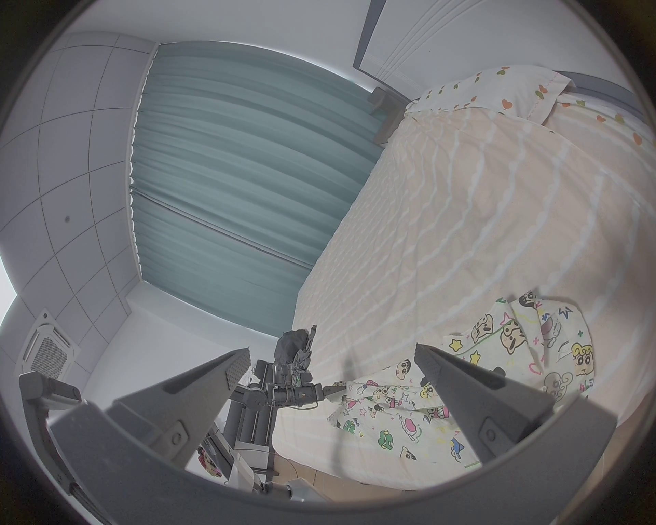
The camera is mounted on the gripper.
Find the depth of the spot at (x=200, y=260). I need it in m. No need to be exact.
1.9 m
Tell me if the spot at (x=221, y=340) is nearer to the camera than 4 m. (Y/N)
Y
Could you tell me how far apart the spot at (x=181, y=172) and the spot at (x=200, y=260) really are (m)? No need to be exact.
1.1 m
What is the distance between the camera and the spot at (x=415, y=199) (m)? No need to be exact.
0.5 m
